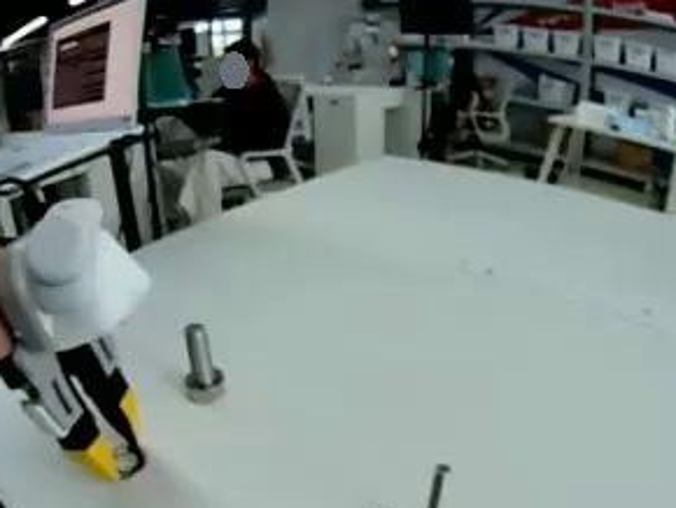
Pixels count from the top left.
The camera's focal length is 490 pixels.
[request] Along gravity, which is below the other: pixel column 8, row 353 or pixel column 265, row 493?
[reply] pixel column 265, row 493
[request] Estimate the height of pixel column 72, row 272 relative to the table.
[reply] about 18.2 centimetres
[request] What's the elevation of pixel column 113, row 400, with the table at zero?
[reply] about 5.2 centimetres
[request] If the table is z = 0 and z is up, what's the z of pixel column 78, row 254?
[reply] about 19.0 centimetres
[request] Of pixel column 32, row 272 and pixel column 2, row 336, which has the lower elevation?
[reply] pixel column 2, row 336
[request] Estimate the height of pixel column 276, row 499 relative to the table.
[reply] about 0.0 centimetres
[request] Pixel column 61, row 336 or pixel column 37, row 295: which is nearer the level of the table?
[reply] pixel column 61, row 336
